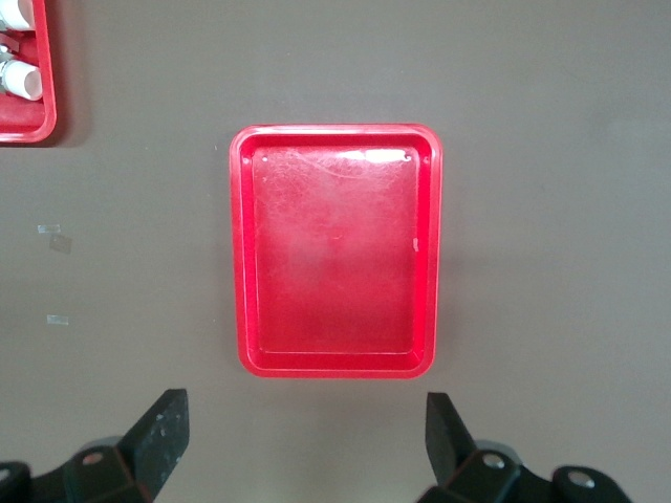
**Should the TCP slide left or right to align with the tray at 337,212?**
Right.

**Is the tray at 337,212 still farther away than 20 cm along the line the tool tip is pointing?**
Yes.

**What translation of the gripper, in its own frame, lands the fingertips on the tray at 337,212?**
Right by 1.3 cm, up by 7.0 cm and forward by 39.2 cm.

